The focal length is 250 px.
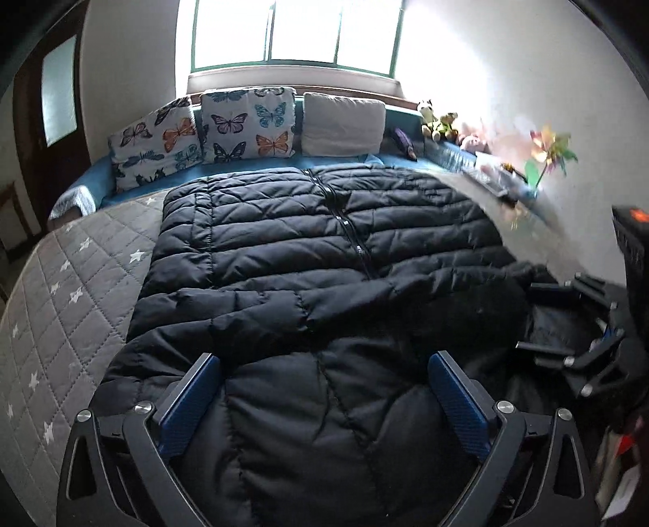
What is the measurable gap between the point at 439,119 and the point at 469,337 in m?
2.625

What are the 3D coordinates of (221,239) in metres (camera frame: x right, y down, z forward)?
(-0.107, -0.035, 0.241)

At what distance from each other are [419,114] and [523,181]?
1.368 meters

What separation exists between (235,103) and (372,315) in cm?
183.9

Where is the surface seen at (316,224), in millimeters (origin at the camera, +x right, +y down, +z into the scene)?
(-8, -54, 268)

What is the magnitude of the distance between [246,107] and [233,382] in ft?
6.044

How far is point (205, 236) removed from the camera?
0.244 m

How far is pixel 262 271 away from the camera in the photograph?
0.708 feet

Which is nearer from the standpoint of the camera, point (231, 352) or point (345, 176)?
point (231, 352)

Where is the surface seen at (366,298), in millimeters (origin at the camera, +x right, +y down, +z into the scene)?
(31, 18, 181)

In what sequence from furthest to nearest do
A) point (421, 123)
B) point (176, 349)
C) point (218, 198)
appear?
1. point (421, 123)
2. point (218, 198)
3. point (176, 349)

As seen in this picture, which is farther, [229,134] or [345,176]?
[229,134]

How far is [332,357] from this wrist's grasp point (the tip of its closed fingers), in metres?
0.035

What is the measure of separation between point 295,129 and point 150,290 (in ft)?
6.222

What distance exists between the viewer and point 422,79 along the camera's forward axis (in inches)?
84.00

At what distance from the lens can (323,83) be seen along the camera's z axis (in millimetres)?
2218

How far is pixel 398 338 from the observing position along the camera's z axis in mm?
168

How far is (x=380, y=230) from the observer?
268mm

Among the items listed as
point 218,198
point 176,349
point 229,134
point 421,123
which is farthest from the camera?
point 421,123

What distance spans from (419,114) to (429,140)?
1.088 ft

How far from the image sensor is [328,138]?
170.9 cm

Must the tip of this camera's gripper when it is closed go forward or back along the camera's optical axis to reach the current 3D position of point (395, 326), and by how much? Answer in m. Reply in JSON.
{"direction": "forward", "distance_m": 0.045}

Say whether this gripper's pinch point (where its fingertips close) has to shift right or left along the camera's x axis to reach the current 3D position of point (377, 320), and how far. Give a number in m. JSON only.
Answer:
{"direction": "right", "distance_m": 0.039}

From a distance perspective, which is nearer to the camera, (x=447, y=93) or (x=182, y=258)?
(x=182, y=258)

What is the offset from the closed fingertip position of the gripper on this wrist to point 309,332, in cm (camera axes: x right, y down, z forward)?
(-1.0, 0.6, 3.8)

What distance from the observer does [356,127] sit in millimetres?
1727

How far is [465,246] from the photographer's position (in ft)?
0.856
